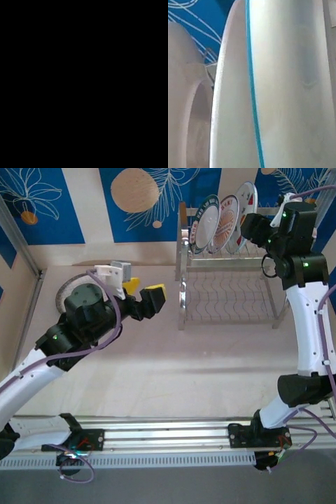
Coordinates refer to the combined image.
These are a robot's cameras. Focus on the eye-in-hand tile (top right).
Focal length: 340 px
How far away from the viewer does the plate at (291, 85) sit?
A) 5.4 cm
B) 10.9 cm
B
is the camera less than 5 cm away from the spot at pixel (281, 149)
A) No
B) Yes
A
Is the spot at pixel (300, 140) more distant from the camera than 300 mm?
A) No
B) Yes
A
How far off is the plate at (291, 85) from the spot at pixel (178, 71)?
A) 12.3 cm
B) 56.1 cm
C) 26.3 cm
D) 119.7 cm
A
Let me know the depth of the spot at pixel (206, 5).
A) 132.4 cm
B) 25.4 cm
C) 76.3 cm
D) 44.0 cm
D
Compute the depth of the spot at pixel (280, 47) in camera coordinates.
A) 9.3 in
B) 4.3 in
B
